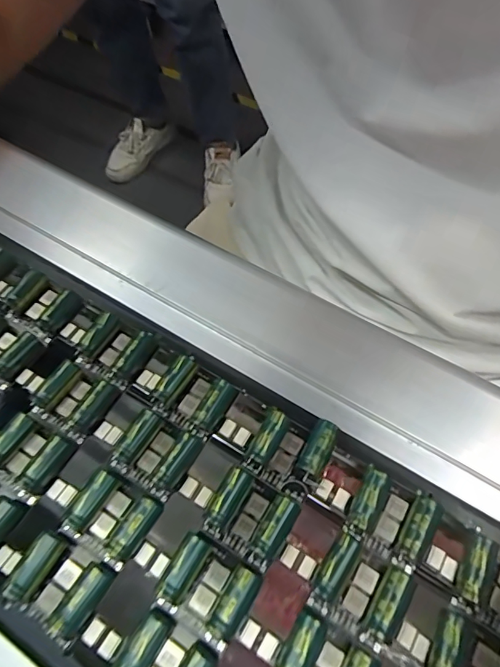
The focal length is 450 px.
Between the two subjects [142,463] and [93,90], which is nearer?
[142,463]

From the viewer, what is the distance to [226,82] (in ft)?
3.523

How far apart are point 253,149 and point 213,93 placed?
0.744 meters

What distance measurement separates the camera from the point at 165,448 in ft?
0.578

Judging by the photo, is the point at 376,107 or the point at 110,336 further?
the point at 376,107

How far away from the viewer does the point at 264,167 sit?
0.395 m

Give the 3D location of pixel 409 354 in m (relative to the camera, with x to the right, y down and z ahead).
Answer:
(0.145, 0.018, 0.408)

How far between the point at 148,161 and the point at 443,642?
128.4 centimetres

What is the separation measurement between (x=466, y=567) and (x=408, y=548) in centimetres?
2.0

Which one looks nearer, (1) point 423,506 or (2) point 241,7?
(1) point 423,506

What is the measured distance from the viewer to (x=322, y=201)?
29.5 centimetres

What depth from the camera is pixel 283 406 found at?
0.196 metres

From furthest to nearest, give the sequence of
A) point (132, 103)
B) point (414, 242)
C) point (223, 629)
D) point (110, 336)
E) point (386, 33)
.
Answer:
1. point (132, 103)
2. point (414, 242)
3. point (386, 33)
4. point (110, 336)
5. point (223, 629)

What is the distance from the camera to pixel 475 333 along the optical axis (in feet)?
1.032

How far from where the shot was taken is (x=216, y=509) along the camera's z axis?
0.162 m

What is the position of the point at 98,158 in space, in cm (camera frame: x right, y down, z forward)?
(-39.3, -45.8, 116.7)

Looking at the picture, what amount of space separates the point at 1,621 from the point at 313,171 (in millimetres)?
268

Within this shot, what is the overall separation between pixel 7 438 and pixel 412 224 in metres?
0.253

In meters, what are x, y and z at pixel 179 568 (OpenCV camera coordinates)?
(-0.023, 0.076, 0.152)

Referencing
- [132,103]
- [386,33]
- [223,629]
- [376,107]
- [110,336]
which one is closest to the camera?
[223,629]

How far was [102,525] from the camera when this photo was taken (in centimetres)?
16.4

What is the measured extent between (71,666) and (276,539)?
75 mm

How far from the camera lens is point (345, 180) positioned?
0.285m
